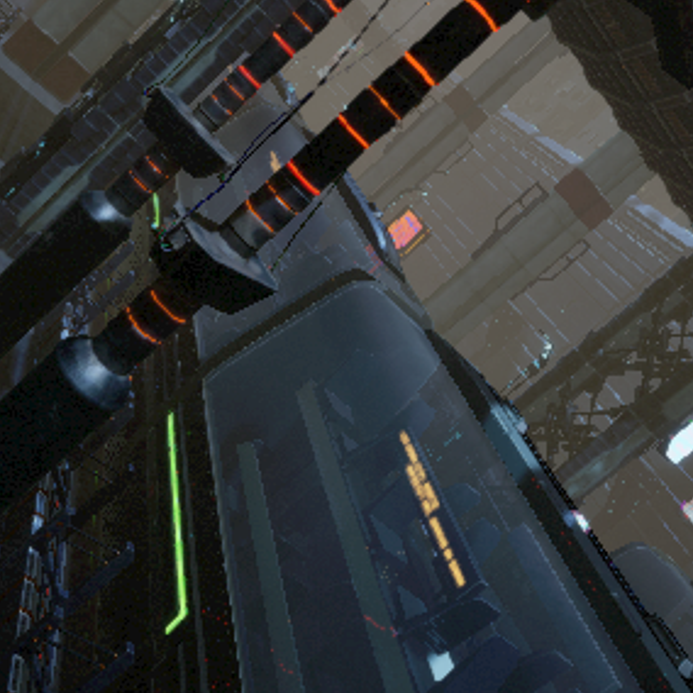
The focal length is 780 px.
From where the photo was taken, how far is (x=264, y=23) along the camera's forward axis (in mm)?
11969

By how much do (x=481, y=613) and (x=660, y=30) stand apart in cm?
487

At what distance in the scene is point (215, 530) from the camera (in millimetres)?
8703

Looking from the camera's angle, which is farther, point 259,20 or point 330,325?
point 259,20

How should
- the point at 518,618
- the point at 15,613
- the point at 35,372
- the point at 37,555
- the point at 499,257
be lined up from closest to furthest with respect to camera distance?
the point at 35,372
the point at 15,613
the point at 37,555
the point at 518,618
the point at 499,257

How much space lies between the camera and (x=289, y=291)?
13805mm

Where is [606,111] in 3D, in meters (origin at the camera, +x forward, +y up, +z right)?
(71.50, 22.36, 24.23)

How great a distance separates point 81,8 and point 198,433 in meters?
15.0

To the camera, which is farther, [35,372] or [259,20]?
[259,20]

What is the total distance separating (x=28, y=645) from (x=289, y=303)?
17.1ft

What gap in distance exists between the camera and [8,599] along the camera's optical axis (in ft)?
26.0

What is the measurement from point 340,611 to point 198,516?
2.20 metres

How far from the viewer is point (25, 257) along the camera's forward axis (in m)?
6.80

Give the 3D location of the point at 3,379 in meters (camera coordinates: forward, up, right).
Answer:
(10.92, -0.39, -4.81)

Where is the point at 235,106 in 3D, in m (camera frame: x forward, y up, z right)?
(6.45, 2.09, -0.97)

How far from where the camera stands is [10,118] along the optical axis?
17.3 meters

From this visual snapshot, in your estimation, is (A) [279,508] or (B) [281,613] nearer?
(B) [281,613]

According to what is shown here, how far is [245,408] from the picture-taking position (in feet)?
36.4

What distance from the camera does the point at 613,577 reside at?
689 centimetres

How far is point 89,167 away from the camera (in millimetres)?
12754

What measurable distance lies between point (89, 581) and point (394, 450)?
142 inches

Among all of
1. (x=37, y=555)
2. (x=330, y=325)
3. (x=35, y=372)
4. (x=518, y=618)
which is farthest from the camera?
(x=518, y=618)

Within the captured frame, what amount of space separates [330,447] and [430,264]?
1712 inches
